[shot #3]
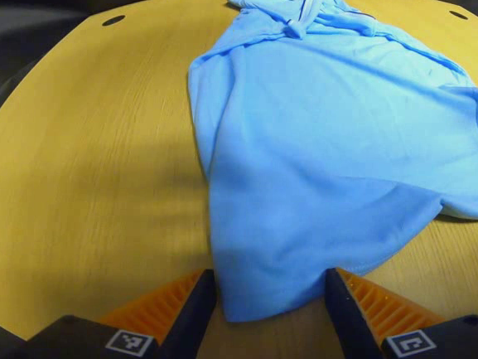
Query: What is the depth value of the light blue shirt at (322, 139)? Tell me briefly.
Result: It's about 7.5 inches away.
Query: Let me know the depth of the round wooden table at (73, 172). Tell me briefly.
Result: Approximately 8.2 inches.
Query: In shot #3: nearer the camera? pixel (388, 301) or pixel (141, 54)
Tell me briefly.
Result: That's pixel (388, 301).
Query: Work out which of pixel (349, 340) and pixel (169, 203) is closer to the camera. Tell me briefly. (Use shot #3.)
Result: Pixel (349, 340) is closer.
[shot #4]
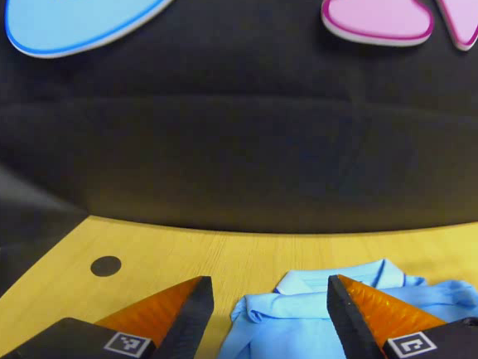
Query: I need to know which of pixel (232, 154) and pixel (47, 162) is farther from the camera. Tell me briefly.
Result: I think pixel (47, 162).
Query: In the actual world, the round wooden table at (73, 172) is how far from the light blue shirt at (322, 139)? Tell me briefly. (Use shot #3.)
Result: It comes to 8.6 inches.
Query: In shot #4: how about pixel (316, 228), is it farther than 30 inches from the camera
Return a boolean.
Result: false
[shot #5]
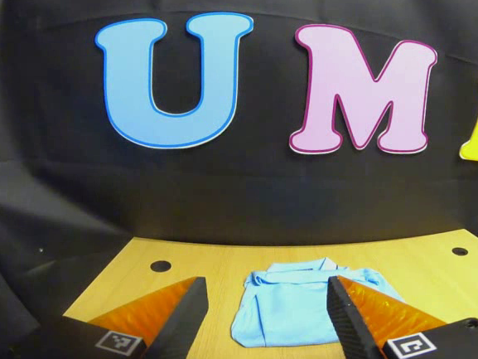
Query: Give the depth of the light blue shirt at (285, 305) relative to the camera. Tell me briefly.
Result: 18.8 inches from the camera.
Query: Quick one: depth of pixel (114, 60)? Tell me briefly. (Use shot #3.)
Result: Roughly 12.5 inches from the viewpoint.
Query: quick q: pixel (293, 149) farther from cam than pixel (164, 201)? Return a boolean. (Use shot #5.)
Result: false
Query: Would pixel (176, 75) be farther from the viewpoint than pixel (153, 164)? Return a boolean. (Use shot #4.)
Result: false
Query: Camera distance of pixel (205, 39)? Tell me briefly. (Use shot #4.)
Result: It's roughly 8.5 inches from the lens.
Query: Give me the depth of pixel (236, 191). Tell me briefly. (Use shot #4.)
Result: Somewhere near 14.1 inches.
